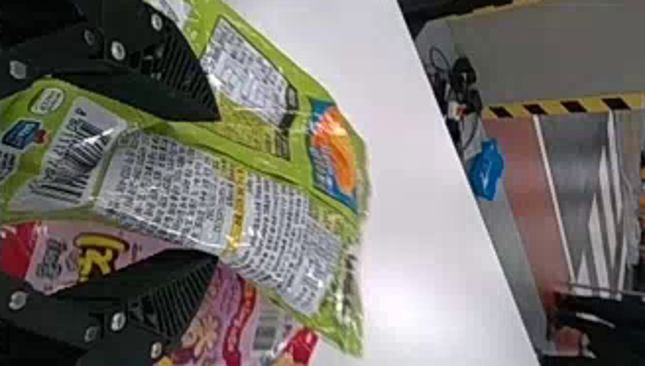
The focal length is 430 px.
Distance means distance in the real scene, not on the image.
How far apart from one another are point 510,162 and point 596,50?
1062 millimetres

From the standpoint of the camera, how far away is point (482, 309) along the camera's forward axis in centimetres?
70.0

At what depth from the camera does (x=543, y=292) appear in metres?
3.481

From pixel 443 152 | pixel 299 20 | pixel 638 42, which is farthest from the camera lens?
pixel 638 42

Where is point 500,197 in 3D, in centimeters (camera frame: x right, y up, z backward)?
(114.2, -9.5, -265.7)

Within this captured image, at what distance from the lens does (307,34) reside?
390mm

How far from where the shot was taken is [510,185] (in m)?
2.791

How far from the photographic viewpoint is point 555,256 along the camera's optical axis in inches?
147.63

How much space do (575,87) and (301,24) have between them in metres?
2.042

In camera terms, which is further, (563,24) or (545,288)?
(545,288)

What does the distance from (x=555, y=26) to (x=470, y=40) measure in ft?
1.325

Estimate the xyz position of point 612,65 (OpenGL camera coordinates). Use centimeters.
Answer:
(130.9, 53.0, -182.2)

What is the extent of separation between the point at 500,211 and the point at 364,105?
248.7 cm

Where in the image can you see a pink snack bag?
(236,331)

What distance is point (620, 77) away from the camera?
1.832 m

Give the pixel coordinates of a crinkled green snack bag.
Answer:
[256, 211]

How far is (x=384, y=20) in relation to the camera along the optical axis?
476 millimetres

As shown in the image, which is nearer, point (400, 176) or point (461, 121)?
point (400, 176)

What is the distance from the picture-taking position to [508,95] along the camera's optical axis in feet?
7.206
